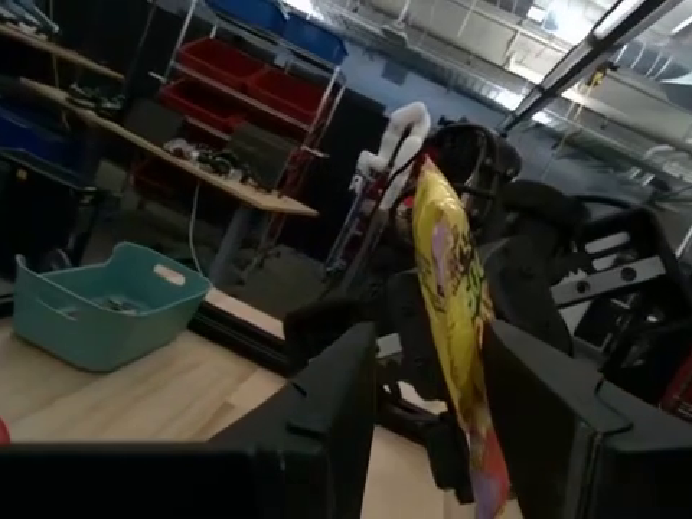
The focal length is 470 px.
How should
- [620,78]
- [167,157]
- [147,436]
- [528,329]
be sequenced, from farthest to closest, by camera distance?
[620,78], [167,157], [147,436], [528,329]

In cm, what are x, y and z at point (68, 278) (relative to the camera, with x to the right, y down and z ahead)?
(-32.7, 2.3, 57.3)

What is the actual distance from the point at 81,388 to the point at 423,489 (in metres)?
0.385

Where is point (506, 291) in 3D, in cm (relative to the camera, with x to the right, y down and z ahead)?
(6.9, 1.4, 19.6)

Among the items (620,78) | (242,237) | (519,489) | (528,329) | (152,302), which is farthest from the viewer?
(620,78)

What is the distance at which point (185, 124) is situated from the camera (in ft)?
9.224

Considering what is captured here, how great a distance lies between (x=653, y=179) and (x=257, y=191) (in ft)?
11.673

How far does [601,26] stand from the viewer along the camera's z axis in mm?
2423

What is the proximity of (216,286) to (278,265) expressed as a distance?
3.131ft

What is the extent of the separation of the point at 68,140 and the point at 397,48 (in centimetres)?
284.8

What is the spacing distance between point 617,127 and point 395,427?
14.228ft

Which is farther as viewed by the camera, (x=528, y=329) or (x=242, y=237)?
(x=242, y=237)

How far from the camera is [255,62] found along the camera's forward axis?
3.457 m

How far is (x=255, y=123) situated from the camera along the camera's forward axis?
3.474 metres

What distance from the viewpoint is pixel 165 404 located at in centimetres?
49.9

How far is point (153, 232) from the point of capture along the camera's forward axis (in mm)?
3415

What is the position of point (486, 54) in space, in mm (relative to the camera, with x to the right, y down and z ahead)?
(1199, -1751, 3896)

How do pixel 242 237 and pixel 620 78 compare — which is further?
pixel 620 78

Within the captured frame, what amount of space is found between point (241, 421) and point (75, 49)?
410.8 centimetres

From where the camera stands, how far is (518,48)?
12.491ft

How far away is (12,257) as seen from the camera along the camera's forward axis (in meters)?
2.195

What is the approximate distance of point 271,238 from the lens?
3713 millimetres

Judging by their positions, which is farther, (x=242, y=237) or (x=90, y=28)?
(x=90, y=28)
